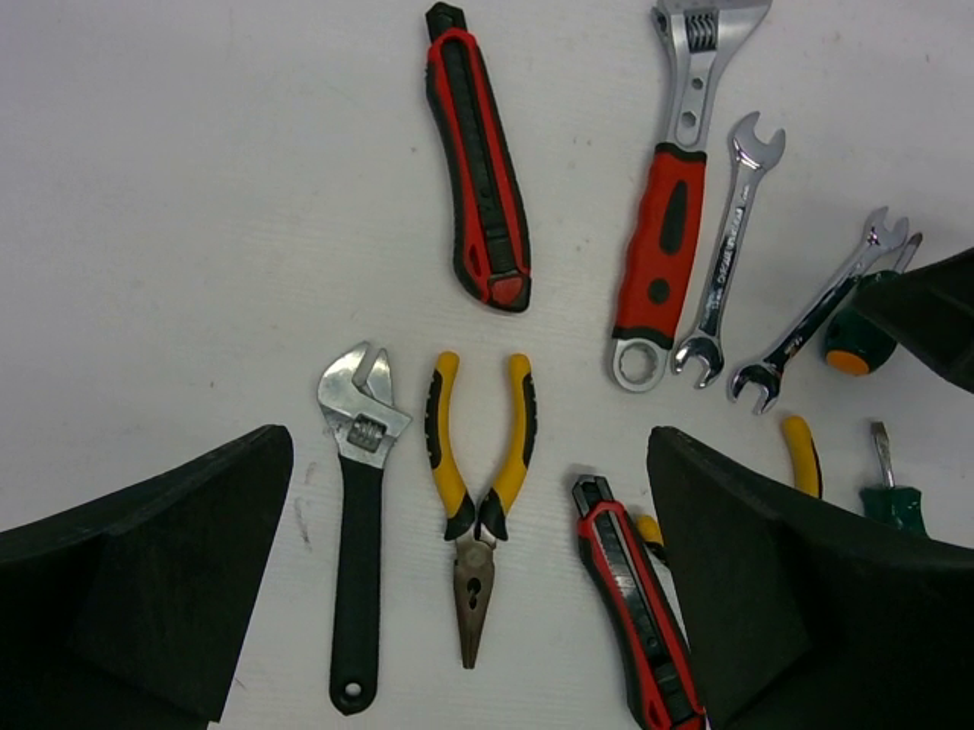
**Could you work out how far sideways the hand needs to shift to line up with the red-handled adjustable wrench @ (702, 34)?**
right by 12.0 cm

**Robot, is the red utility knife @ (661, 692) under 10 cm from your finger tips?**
no

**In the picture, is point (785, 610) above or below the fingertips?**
below

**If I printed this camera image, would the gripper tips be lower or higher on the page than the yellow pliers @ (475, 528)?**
higher

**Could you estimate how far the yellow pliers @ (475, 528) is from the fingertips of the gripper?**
approx. 16.9 cm

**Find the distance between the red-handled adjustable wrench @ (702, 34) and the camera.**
approx. 31.6 cm

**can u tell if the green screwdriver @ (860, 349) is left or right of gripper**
right

